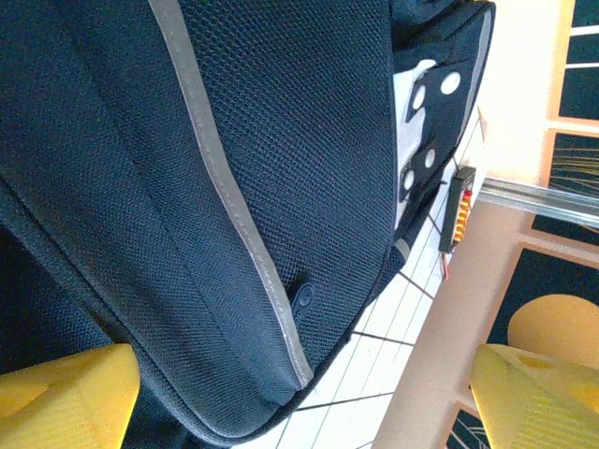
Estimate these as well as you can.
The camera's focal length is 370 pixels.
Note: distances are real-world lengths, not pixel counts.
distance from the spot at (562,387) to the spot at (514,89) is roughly 56.3 cm
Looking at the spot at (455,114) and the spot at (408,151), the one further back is the spot at (455,114).
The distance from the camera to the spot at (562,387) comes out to 6.9 cm.
